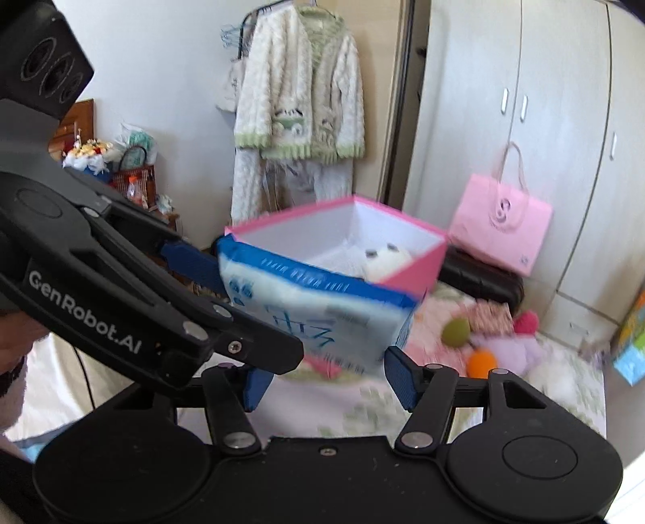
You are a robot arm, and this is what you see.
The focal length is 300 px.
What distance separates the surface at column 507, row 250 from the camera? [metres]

0.837 metres.

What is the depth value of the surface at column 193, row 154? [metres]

1.357 metres.

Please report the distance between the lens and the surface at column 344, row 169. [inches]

51.5 inches.

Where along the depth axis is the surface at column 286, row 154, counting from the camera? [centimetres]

102.2 centimetres.

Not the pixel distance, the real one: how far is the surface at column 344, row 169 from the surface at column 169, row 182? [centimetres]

89.0 centimetres.

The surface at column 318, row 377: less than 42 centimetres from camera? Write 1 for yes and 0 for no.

1

